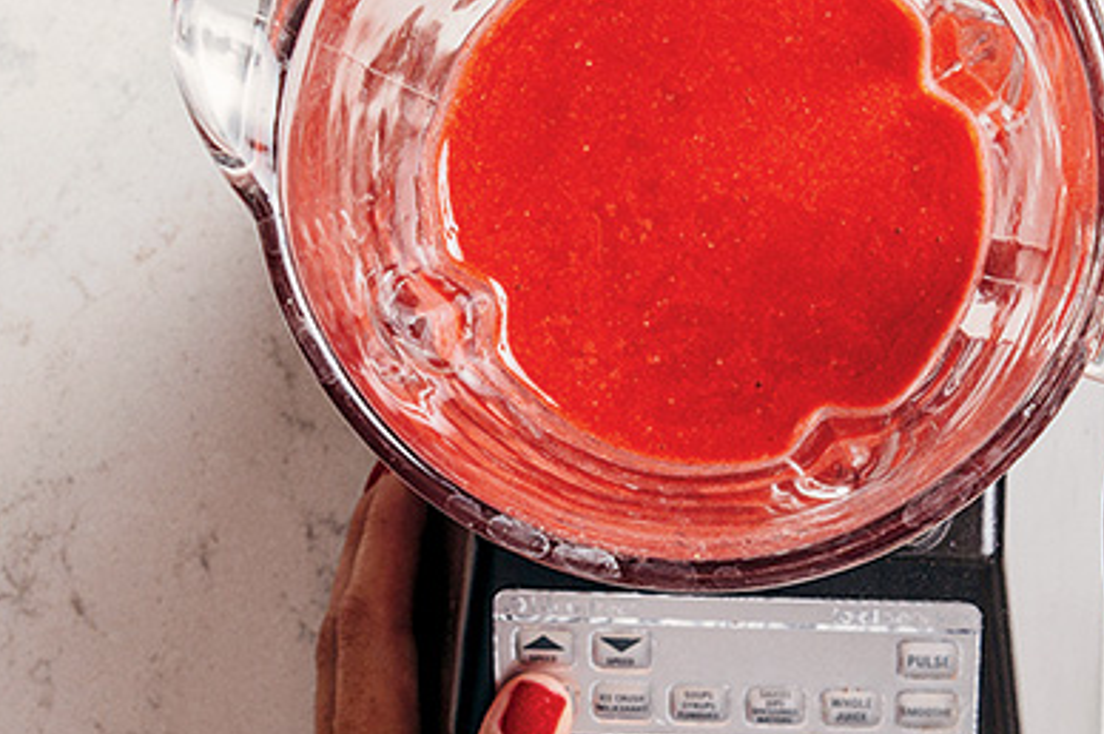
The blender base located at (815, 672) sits 69.9 cm from the camera.
